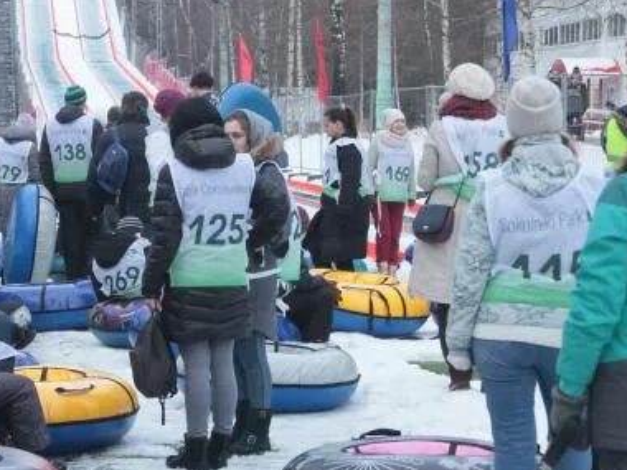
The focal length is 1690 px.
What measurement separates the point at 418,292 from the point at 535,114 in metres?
4.34

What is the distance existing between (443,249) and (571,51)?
2508 inches

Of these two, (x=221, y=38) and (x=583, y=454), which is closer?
(x=583, y=454)

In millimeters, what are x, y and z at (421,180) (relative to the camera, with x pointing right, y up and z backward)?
(656, 331, -10366)

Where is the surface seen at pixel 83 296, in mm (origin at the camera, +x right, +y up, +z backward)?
(-1916, -508, -13968)

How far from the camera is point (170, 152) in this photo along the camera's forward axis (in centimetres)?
865

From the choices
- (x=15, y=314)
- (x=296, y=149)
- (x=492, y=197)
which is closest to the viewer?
(x=492, y=197)

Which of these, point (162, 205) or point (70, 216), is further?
point (70, 216)

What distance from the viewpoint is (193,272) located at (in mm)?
8414

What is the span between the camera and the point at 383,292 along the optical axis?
13781 mm

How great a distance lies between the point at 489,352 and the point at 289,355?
14.2ft

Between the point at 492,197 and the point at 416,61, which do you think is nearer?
the point at 492,197

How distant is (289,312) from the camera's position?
12.3 meters

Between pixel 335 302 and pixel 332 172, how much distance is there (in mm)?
2169

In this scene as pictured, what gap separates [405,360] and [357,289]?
4.68 feet

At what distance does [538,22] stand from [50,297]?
6824cm

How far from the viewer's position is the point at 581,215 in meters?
6.26

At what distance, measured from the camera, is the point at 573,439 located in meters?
4.77

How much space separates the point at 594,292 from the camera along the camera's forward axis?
4678 millimetres

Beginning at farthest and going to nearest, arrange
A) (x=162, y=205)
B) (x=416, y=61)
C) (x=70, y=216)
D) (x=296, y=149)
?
1. (x=416, y=61)
2. (x=296, y=149)
3. (x=70, y=216)
4. (x=162, y=205)

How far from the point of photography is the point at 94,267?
44.6 feet

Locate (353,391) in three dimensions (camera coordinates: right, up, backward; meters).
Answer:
(0.25, -0.99, -10.67)

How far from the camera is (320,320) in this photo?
12314 millimetres
